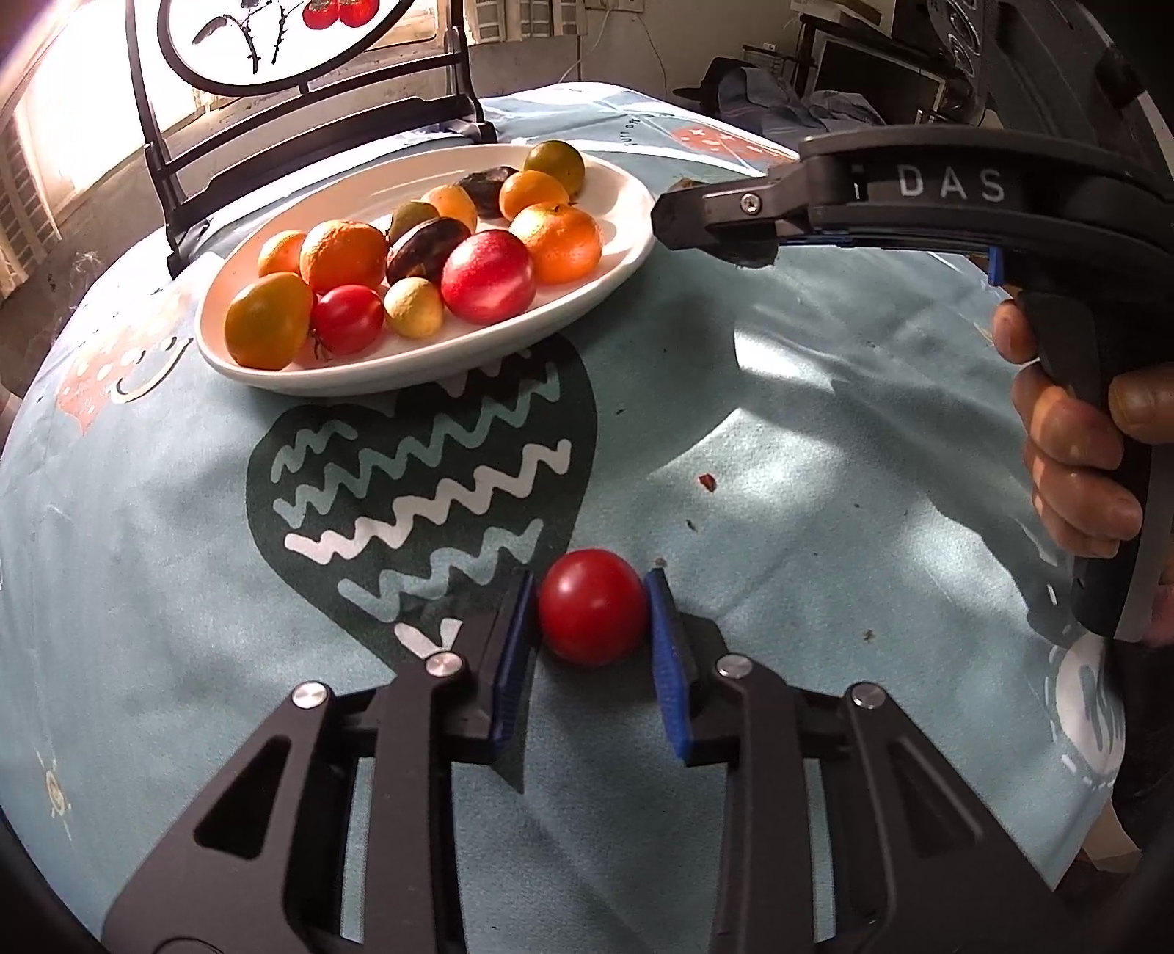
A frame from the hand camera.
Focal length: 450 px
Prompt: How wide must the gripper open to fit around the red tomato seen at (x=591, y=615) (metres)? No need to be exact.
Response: I'd say 0.03 metres.

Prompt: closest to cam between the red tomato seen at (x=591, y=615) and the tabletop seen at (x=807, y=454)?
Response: The red tomato is in front.

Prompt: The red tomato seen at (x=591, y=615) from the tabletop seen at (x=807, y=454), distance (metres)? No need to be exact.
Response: The distance is about 0.10 metres.

